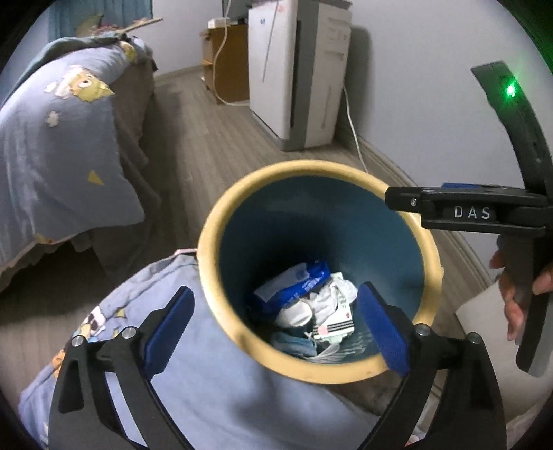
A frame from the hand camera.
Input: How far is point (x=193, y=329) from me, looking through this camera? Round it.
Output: About 17 cm.
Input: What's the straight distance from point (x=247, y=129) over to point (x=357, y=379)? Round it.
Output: About 96 cm.
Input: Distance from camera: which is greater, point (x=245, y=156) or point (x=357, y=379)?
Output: Point (x=245, y=156).
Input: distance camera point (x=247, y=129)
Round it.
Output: About 87 cm.
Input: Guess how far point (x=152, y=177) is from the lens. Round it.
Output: About 66 cm.
